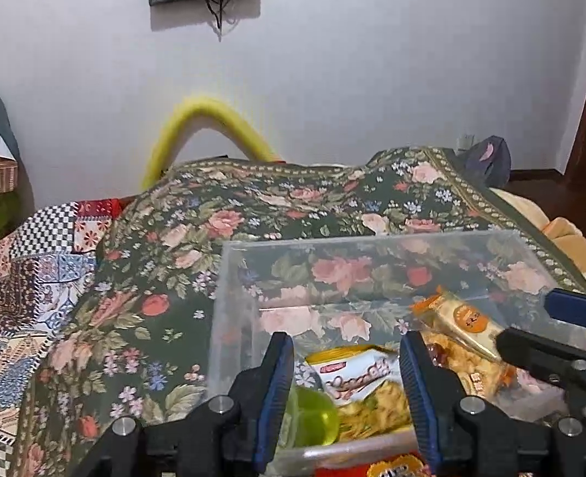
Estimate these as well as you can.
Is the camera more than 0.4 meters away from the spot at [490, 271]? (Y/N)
N
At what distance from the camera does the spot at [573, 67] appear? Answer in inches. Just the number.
49.8
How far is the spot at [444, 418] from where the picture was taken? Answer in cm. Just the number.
6.7
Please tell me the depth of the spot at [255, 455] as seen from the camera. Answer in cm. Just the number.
6.6
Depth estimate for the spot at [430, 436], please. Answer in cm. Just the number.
6.4
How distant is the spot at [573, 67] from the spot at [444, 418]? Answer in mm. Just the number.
2255
